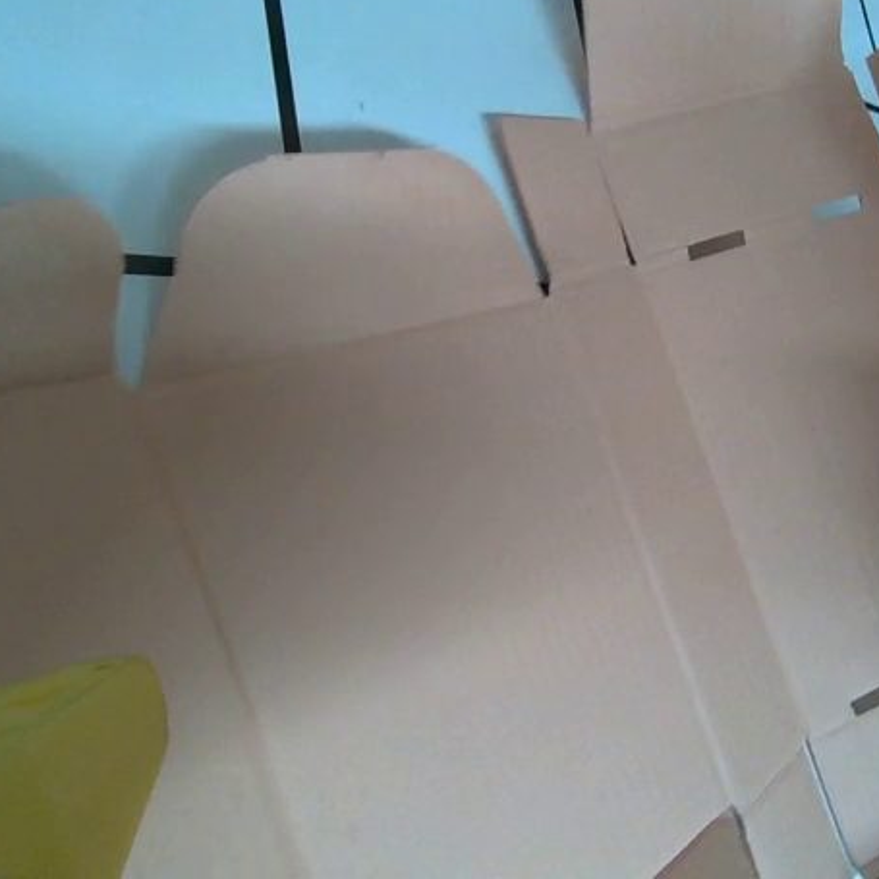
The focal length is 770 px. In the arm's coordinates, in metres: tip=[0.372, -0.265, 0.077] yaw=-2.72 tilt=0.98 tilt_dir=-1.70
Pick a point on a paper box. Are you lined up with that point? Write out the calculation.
Paper box: pixel (501, 578)
Spot straight below the gripper: (321, 688)
Gap right in the image ≈ 0.040 m
Gap up in the image ≈ 0.024 m
Image right, in the arm's axes = (cos(yaw), sin(yaw)) = (cos(-2.72), sin(-2.72)) = (-0.912, -0.409)
Image up, in the arm's axes = (-sin(yaw), cos(yaw)) = (0.409, -0.912)
Move = gap right × image right + gap up × image up = 0.040 × (-0.912, -0.409) + 0.024 × (0.409, -0.912) = (-0.027, -0.038) m
Goal = tip + move = (0.372, -0.265) + (-0.027, -0.038) = (0.345, -0.303) m
Length of the move = √((-0.027)² + (-0.038)²) = 0.047 m
Lined up (within 0.02 m)? 0.047 ≥ 0.02, so no
